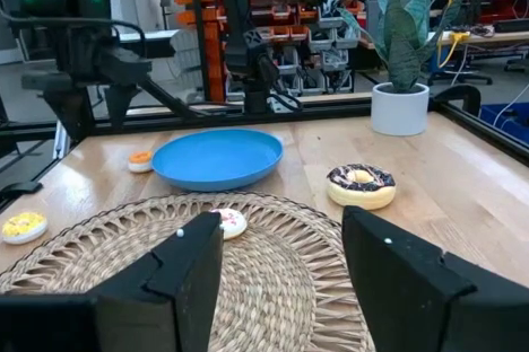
<question>How far do I need to slide sideways to line up with the small pale donut @ [361, 187]? No need to be exact.</question>
<answer>right 12 cm</answer>
<question>The small pale donut @ [361, 187] — how far ahead of the fingertips along the approach axis? No need to be exact.</question>
<answer>about 29 cm</answer>
